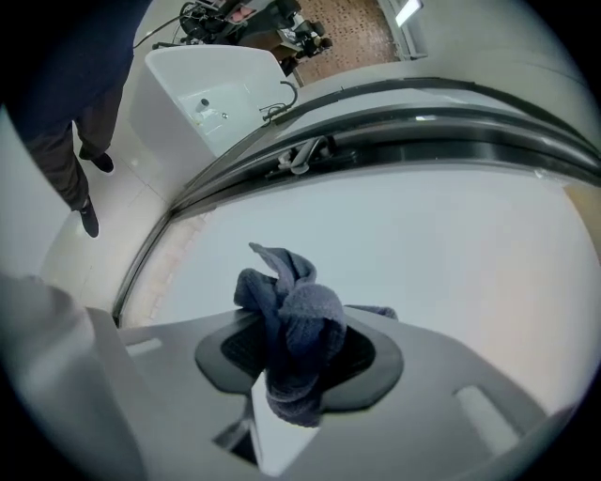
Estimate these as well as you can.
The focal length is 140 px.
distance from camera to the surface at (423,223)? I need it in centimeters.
12.1 cm
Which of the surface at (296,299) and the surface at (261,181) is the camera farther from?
the surface at (261,181)
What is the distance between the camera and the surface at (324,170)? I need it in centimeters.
23.6 cm
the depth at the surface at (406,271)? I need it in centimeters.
10.6 cm
